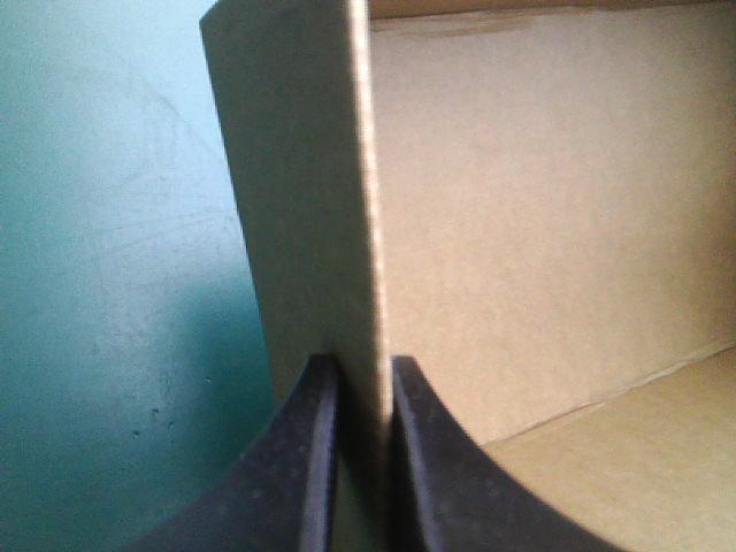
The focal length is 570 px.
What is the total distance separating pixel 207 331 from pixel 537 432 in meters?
0.180

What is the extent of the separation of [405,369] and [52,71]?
0.314 metres

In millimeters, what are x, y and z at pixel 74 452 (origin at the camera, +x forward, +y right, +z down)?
(281, -141, 100)

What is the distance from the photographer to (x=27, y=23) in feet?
1.085

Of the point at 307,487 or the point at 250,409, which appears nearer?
the point at 307,487

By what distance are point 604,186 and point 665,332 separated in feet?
0.283

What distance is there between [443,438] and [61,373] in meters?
0.264

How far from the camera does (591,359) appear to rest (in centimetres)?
27.1

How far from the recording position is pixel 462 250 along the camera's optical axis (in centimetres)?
23.6

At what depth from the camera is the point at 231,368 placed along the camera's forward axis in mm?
318

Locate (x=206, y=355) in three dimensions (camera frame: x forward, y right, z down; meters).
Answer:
(0.315, -0.087, 0.060)

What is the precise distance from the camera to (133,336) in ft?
1.001

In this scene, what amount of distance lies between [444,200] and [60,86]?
239 millimetres

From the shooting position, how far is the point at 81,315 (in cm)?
29.9

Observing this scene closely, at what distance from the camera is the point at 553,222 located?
251 millimetres

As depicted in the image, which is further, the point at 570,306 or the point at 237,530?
the point at 570,306

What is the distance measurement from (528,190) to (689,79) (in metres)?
0.099

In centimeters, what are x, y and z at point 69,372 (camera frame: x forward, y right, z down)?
(29.0, -14.8, 6.3)

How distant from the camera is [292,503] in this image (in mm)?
67

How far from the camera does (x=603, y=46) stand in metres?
0.244

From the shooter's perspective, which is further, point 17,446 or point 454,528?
point 17,446
